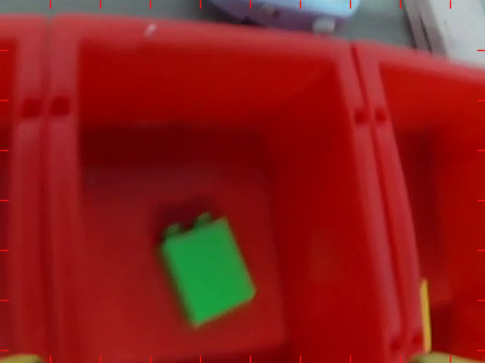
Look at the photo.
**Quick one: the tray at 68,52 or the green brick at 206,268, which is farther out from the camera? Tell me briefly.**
The green brick is the more distant one.

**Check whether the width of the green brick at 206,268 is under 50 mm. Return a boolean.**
True

